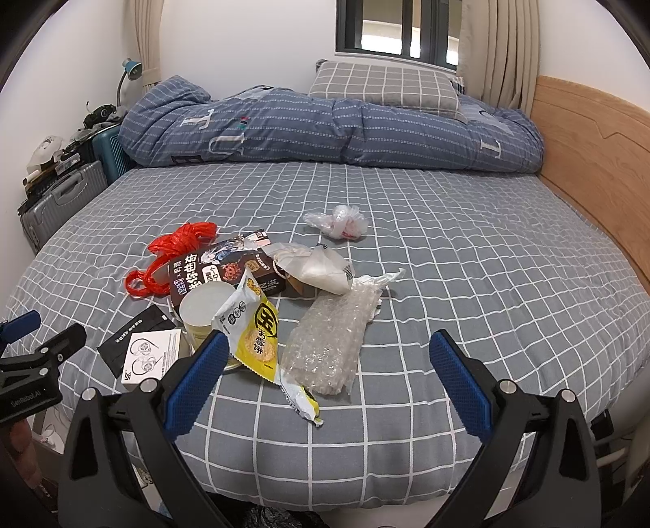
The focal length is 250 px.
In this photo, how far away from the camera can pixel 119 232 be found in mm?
445

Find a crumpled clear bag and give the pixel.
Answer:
[341, 221]

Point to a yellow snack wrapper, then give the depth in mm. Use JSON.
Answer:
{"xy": [256, 333], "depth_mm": 244}

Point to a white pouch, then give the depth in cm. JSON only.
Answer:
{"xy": [320, 267], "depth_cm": 29.1}

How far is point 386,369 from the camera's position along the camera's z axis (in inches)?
9.60

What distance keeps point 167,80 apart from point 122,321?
119.4cm

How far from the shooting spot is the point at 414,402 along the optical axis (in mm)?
213

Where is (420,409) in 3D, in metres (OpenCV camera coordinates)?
(0.089, 0.143, 0.207)

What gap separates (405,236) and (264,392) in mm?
357

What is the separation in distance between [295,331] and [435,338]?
0.622 feet

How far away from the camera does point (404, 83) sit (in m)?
0.786

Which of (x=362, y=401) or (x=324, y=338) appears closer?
(x=362, y=401)

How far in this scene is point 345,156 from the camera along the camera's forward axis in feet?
2.556

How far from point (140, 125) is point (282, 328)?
1.081 metres

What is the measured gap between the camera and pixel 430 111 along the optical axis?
0.752 m

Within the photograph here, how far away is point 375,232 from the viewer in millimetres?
455

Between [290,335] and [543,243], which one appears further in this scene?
[543,243]

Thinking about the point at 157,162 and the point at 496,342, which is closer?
the point at 496,342

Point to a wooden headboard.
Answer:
[589, 154]

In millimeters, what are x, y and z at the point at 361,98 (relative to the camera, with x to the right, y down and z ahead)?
(113, -626, 789)

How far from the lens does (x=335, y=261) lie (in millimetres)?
304
